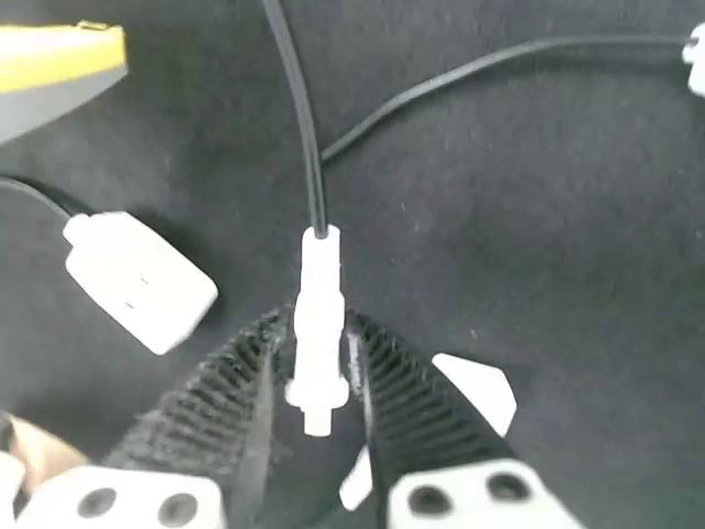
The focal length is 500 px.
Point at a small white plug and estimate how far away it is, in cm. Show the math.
Pixel: (320, 390)
Endpoints: (317, 239), (317, 435)
Span in the image = 435 - 239 = 196 px
Real span: about 4.9 cm
Distance from the camera = focal length * real span / span in the image = 500 * 4.9 / 196 = 12.5 cm
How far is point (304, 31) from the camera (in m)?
0.175
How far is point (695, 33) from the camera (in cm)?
15.7
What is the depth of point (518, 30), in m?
0.170
